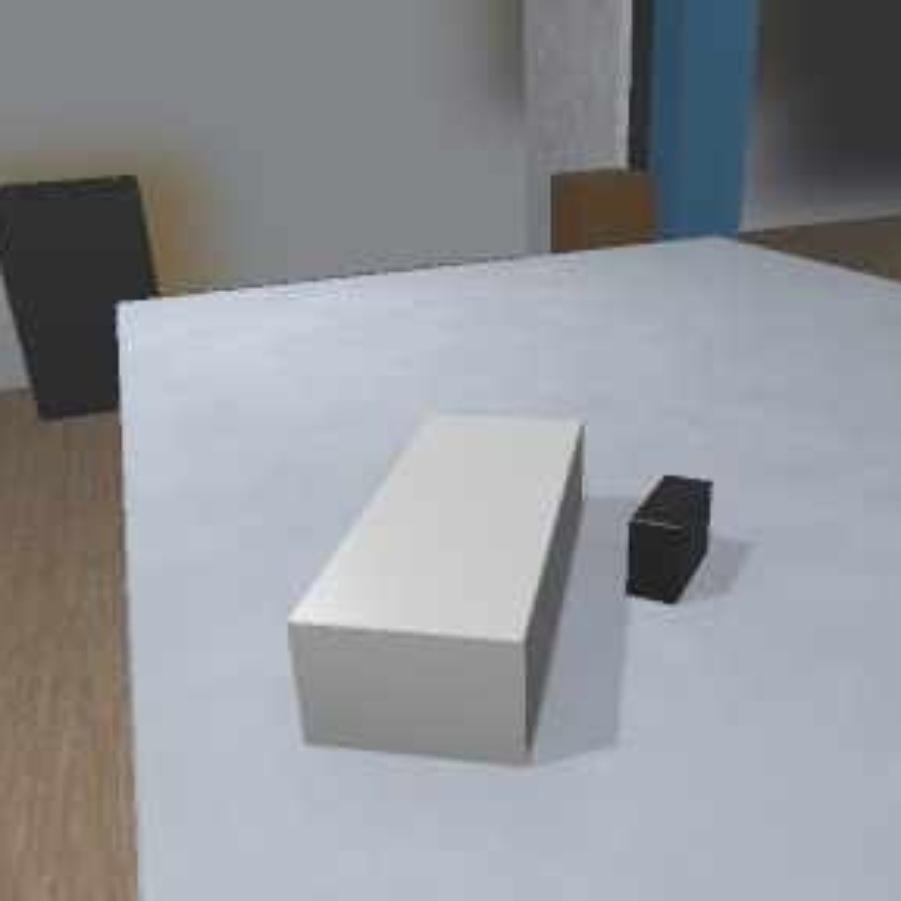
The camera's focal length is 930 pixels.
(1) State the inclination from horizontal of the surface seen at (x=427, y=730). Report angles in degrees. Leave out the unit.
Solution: 90
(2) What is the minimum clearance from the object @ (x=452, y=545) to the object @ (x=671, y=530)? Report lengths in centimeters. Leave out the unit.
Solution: 2.8
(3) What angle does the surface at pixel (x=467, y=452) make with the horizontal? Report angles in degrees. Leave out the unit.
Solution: 0
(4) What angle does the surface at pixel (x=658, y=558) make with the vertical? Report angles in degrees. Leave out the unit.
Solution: 0
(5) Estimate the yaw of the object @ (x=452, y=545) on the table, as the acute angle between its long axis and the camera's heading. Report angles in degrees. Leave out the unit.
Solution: 14
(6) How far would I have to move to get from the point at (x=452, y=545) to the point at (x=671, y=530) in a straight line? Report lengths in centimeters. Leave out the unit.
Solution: 10.3
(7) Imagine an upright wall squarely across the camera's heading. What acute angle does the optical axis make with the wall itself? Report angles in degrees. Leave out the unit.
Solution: 68
